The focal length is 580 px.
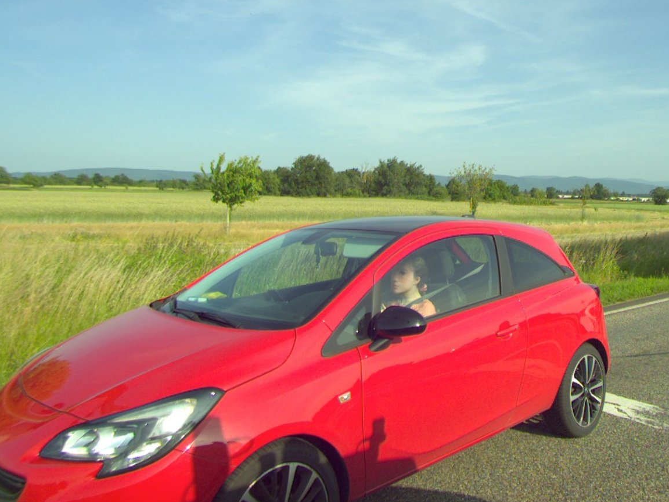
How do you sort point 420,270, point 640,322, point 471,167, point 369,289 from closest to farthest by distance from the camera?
point 420,270, point 369,289, point 640,322, point 471,167

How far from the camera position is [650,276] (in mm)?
13529

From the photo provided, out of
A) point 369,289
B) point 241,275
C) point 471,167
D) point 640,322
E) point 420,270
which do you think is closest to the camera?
point 420,270

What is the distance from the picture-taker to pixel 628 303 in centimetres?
958

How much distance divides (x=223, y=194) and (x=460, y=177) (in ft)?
53.8

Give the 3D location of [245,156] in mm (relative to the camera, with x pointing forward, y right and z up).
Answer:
(30397, -4652, 4806)

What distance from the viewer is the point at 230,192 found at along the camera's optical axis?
29.6 metres

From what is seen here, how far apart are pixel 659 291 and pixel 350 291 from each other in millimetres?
8895

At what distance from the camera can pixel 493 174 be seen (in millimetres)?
36325

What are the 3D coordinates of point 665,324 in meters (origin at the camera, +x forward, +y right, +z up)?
(7.72, 4.56, -0.97)

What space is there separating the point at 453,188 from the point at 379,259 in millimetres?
36395

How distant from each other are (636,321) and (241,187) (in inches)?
967

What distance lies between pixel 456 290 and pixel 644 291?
25.8 feet

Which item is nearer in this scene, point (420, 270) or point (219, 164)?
point (420, 270)

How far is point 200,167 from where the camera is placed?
29.9 meters

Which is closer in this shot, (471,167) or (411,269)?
(411,269)

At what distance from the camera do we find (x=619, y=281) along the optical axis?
12570mm

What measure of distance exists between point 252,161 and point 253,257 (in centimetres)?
2736

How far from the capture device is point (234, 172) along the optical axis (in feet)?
99.3

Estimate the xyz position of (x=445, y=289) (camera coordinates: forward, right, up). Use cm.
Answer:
(467, 91, -30)

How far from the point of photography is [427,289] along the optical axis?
188 inches

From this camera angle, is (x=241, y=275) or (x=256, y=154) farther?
(x=256, y=154)

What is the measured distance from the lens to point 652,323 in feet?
25.8
